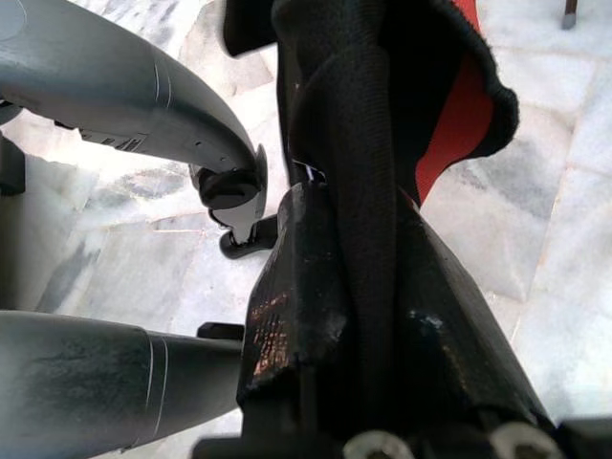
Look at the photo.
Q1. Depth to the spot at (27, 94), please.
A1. That's 27.4 cm.

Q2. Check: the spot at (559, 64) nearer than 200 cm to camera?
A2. Yes.

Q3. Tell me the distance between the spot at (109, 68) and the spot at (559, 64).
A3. About 95.3 cm, straight-line.

